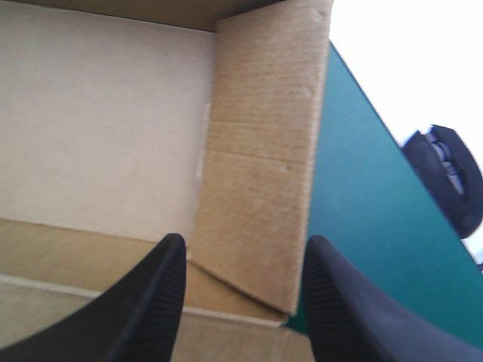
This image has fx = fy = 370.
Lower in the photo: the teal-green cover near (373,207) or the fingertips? the fingertips
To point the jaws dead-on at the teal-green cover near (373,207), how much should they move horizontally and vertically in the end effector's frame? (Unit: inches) 4.0 to the right, 2.5 down
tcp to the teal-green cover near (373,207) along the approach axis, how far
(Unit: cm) 16.2
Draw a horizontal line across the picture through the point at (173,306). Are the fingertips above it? yes
